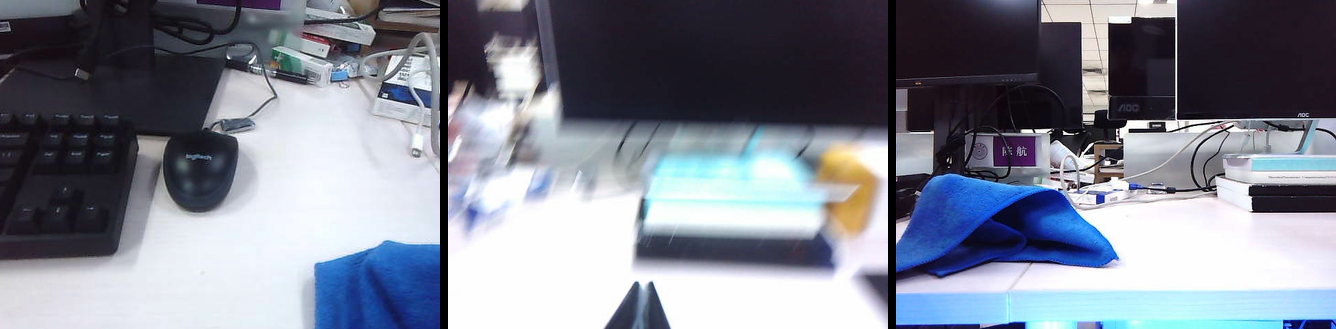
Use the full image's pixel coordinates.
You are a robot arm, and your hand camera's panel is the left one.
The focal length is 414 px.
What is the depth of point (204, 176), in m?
0.320
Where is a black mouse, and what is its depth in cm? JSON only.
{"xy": [201, 168], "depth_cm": 32.2}
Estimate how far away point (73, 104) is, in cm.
43.5
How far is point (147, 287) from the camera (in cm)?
26.4
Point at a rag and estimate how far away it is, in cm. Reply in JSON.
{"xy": [431, 327], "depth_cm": 22.2}
